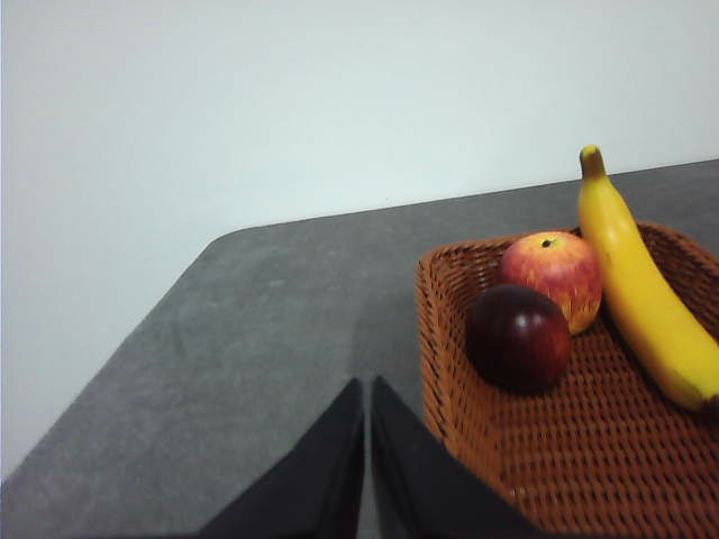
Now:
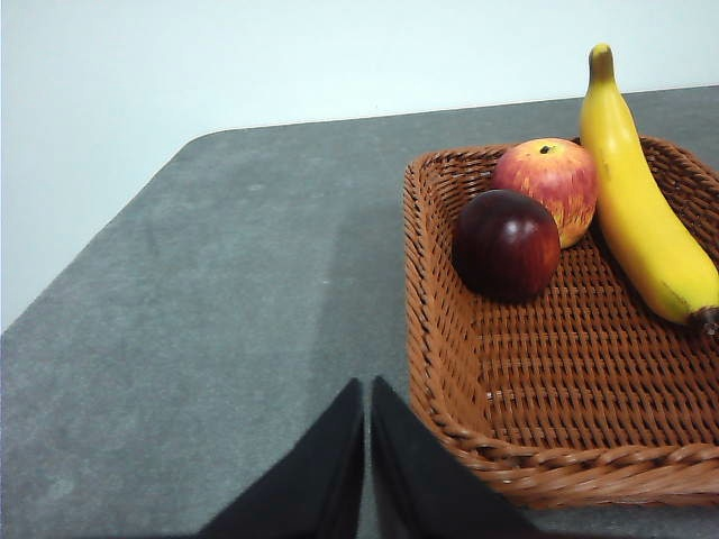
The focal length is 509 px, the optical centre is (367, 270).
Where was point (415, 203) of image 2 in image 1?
[426, 299]
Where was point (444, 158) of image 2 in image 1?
[452, 252]
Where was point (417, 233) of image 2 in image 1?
[430, 330]
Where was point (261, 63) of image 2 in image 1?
[278, 167]
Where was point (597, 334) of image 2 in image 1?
[615, 422]
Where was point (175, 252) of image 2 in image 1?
[201, 352]
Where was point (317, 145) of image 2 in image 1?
[332, 238]
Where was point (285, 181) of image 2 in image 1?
[304, 275]
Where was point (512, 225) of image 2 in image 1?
[522, 318]
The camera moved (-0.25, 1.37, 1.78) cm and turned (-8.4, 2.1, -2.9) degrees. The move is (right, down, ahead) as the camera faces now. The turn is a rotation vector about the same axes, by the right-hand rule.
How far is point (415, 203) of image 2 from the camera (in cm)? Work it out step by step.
Match in image 1: (426, 299)
Lens distortion: small
With the camera's turn undone = (426, 299) rotated by (8.4, -2.1, 2.9) degrees = (408, 227)
Parallax in y = 227 - 203 = 24 px
Pixels from centre = 227 - 270 = -43 px
Depth = (focal length · move down - pixels from centre · move ahead) / parallax = (509 · 1.37 - (-43) · 1.78) / 24 = (697.33 - (-76.54)) / 24 = 773.87 / 24 = 32.2 cm
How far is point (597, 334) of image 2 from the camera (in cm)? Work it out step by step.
Match in image 1: (615, 422)
Lens distortion: small
With the camera's turn undone = (615, 422) rotated by (8.4, -2.1, 2.9) degrees = (579, 353)
Parallax in y = 353 - 334 = 19 px
Pixels from centre = 353 - 270 = 83 px
Depth = (focal length · move down - pixels from centre · move ahead) / parallax = (509 · 1.37 - 83 · 1.78) / 19 = (697.33 - 147.74) / 19 = 549.59 / 19 = 28.9 cm
